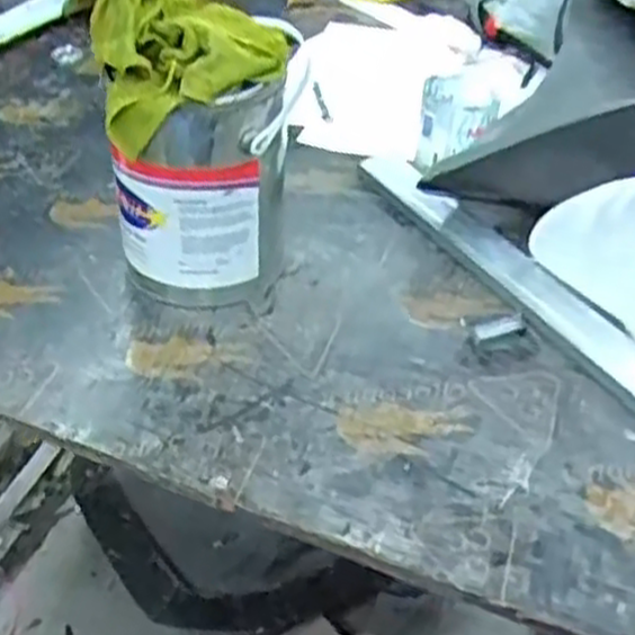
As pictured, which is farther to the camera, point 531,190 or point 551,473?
point 531,190

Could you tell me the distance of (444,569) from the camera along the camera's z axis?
622mm

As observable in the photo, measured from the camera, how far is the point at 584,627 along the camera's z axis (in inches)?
23.45

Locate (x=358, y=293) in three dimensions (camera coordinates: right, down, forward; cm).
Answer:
(4.0, -2.4, 86.6)

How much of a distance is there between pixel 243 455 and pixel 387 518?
0.13 metres

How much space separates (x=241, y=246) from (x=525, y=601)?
1.304ft

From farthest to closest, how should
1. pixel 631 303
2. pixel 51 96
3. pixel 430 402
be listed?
pixel 51 96
pixel 631 303
pixel 430 402

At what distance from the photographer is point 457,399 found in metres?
0.76

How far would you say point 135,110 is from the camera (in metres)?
0.74

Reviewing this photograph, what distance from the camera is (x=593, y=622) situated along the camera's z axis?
1.962 ft

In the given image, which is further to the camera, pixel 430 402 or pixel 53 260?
pixel 53 260

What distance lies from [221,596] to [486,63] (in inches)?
36.92

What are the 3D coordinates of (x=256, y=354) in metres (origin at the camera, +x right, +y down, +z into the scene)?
(-0.056, 0.033, 0.794)

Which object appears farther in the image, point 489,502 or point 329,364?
point 329,364

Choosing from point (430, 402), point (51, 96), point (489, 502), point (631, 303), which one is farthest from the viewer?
point (51, 96)

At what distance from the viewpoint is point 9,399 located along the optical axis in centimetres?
73.3

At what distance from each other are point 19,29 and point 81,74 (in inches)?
7.36

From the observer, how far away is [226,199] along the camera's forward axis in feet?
2.58

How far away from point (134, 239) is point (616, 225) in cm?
43.7

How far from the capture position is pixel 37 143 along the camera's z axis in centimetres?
109.5

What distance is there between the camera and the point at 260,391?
0.76 metres

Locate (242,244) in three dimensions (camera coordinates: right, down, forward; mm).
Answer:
(-70, -68, 821)

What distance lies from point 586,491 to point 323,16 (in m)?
1.08
